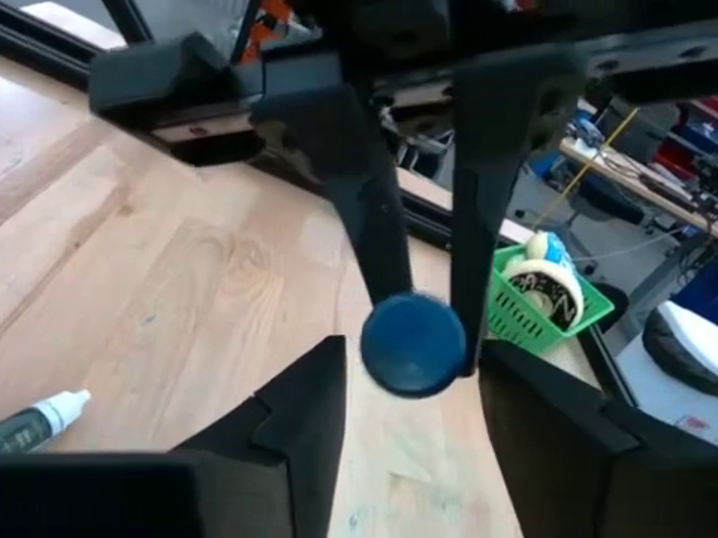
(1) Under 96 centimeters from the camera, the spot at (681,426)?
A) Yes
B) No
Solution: B
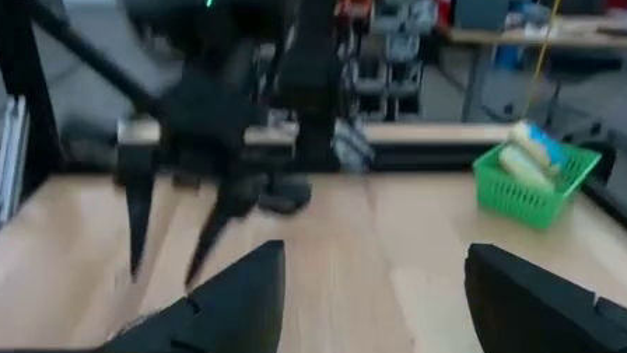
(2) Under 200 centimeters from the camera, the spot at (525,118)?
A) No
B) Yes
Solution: A
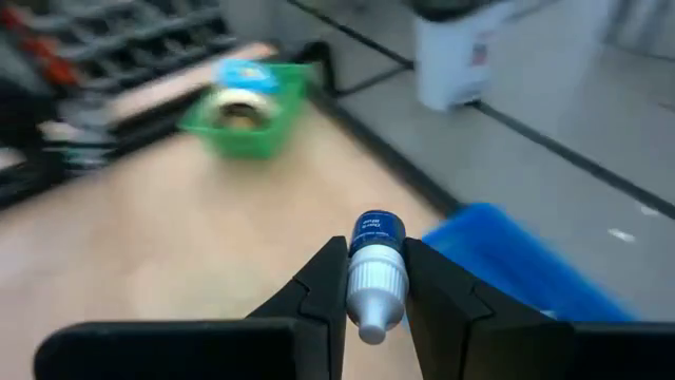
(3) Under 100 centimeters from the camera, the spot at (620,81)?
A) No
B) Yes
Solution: A
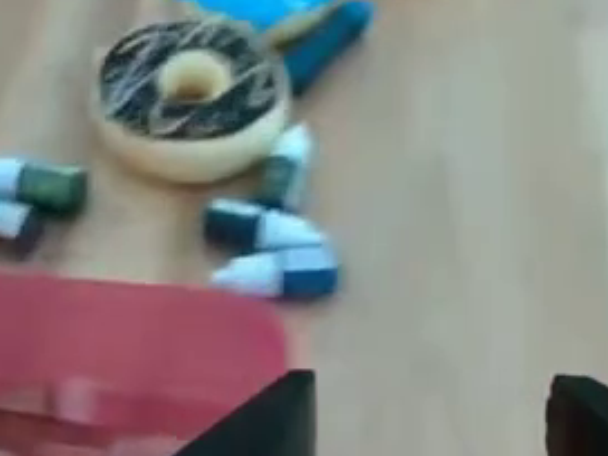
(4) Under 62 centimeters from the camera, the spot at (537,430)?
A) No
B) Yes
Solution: B
